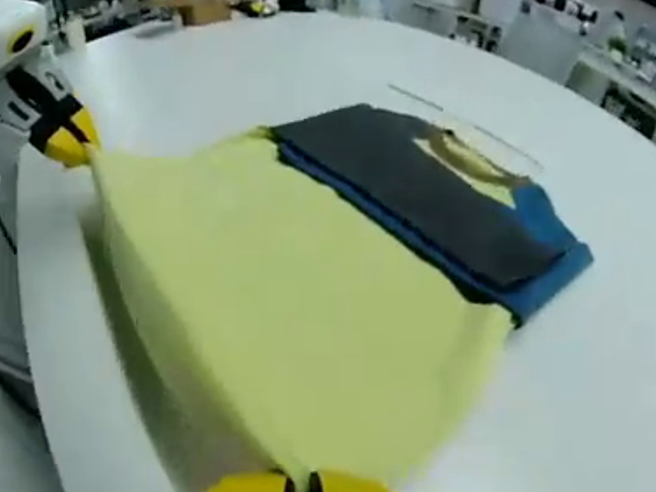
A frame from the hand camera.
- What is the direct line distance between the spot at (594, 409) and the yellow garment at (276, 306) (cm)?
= 22.7
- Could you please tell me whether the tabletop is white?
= Yes, the tabletop is white.
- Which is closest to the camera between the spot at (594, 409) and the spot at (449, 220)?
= spot at (594, 409)
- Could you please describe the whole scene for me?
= A pale yellow piece of fabric is being held up by its edge over a white table, with yellow-tipped grippers at the left and at the bottom of the view. Beyond it, dark grey and blue fabric lies on the table next to a small patch of yellow. The background is a cluttered room with various items around the edge of the table.
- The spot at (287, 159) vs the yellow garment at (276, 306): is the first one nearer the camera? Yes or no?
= no
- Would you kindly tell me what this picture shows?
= It shows yellow-tipped robot grippers handling a piece of yellow, dark grey and blue fabric on a white table.
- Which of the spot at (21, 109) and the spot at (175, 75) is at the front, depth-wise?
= spot at (21, 109)
